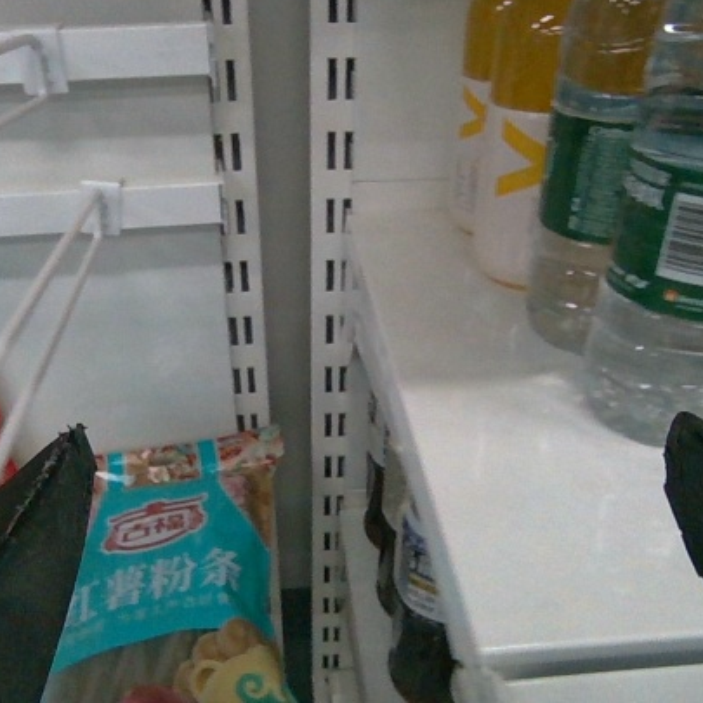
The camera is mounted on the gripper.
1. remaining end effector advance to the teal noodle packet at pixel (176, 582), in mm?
about 224 mm
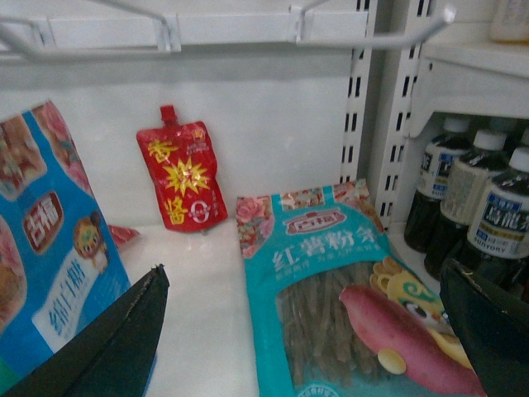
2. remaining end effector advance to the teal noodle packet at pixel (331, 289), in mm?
about 161 mm
